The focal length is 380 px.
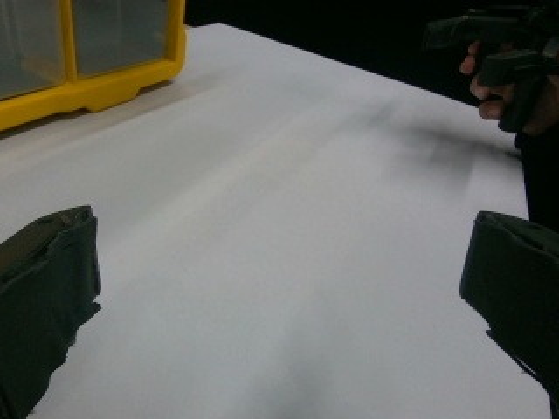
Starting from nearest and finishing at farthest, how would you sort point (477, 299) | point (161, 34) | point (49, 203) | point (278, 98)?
point (477, 299)
point (49, 203)
point (161, 34)
point (278, 98)

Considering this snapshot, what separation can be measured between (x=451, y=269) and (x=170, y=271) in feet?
0.60

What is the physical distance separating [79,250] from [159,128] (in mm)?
261

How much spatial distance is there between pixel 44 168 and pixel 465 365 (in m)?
0.28

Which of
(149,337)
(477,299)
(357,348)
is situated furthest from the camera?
(357,348)

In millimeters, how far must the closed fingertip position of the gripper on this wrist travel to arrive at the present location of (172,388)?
88

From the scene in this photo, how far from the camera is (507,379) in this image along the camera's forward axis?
200mm

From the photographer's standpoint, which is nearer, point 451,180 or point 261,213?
point 261,213

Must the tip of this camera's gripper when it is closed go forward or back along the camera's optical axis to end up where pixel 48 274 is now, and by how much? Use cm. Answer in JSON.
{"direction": "back", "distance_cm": 4.7}

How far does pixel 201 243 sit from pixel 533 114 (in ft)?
1.22

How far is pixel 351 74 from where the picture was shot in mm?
578

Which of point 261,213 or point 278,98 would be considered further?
point 278,98

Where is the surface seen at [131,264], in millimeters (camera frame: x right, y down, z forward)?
(-79, 29, 196)

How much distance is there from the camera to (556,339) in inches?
2.90

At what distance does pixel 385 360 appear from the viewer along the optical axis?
0.19 metres

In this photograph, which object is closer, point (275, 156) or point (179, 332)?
point (179, 332)

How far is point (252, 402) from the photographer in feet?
0.51

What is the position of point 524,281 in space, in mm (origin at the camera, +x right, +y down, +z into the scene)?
(48, 14, 79)

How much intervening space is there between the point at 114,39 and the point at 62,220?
0.30 metres

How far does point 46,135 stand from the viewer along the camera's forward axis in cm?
27.0

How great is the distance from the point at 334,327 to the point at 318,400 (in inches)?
1.63

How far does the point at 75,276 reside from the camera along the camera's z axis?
0.08 m

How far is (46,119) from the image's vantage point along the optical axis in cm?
28.7

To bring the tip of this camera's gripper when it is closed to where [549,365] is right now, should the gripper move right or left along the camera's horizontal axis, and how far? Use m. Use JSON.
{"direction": "right", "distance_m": 0.051}

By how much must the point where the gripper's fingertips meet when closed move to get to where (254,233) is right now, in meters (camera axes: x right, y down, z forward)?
(-0.016, 0.007, 0.127)

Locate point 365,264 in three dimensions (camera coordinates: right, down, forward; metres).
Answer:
(0.053, 0.034, 0.243)

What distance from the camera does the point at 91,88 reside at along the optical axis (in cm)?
29.8
